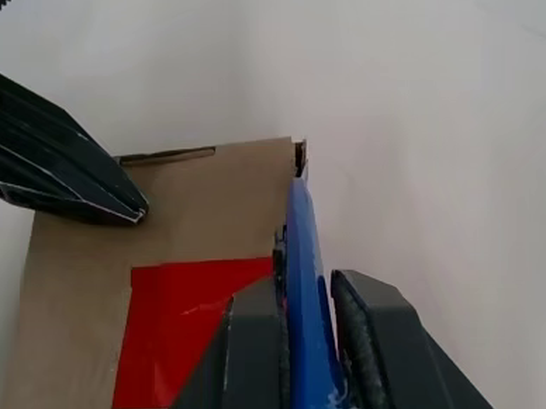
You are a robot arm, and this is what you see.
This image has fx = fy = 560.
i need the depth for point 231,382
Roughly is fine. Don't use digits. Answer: Six centimetres.
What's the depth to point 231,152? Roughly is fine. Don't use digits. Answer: Nineteen centimetres.
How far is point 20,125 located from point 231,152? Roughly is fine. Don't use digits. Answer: Seven centimetres.
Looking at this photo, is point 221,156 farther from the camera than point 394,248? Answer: Nope.
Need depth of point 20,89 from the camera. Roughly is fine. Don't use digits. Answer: Eighteen centimetres.
